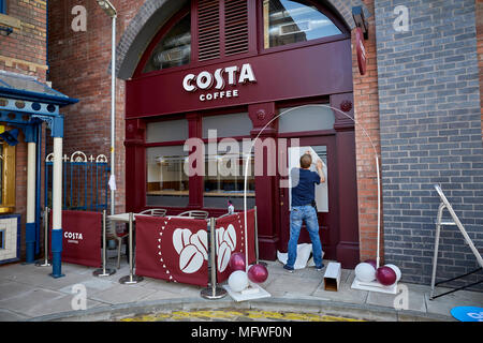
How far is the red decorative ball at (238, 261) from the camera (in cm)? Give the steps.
Edge pixels: (237, 252), (237, 270)
True size ≈ 27.1 cm
Apparent size = 270 - 252 = 18 px
Focal length ≈ 310 px
Distance from the camera = focal length × true size / apparent size = 310 × 27.1 / 18 = 466.7 cm
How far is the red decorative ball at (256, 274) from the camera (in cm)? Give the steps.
Edge pixels: (247, 273), (268, 273)
True size ≈ 29.3 cm
Apparent size = 268 - 247 = 21 px
Distance from the camera = focal length × true size / apparent size = 310 × 29.3 / 21 = 432.5 cm
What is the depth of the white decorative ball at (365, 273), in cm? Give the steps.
Edge pixels: (354, 271), (375, 271)
True size ≈ 30.7 cm
Apparent size = 375 - 354 = 21 px
Distance from the camera = focal length × true size / apparent size = 310 × 30.7 / 21 = 453.2 cm
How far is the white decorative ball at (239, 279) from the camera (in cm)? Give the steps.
Edge pixels: (238, 270), (238, 292)
True size ≈ 29.8 cm
Apparent size = 292 - 270 = 22 px
Distance from the camera = focal length × true size / apparent size = 310 × 29.8 / 22 = 419.9 cm
